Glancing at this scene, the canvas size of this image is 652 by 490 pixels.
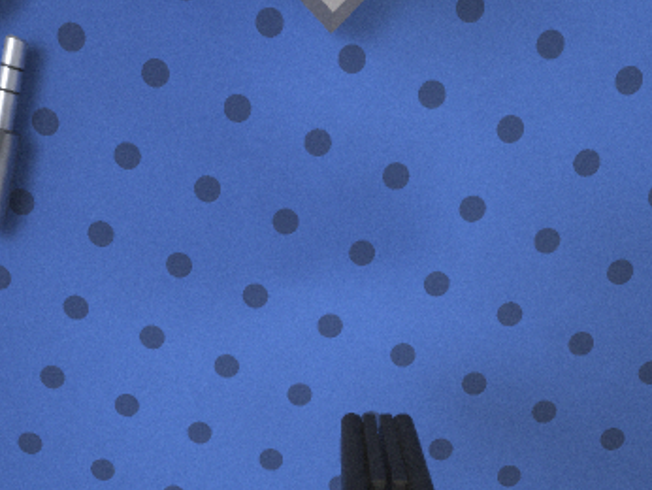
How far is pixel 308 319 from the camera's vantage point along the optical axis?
0.582 feet

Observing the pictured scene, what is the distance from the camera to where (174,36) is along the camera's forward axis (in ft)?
0.530

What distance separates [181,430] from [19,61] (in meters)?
0.139

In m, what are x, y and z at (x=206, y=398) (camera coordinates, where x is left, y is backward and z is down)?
(0.045, -0.182, 0.059)

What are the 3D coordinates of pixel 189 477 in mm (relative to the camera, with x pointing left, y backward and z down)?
(54, -187, 92)

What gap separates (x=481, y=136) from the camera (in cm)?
16.8

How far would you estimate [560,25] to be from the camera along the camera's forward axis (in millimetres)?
163

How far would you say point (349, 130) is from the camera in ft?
0.548

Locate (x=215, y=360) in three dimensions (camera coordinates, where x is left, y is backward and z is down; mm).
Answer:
(41, -180, 44)

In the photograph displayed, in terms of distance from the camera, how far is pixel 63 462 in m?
0.185

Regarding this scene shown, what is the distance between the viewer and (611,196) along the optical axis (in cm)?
17.2

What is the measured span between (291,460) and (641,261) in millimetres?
149

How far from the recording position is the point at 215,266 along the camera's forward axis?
17.4 cm

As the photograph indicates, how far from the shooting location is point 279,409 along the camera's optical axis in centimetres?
18.3
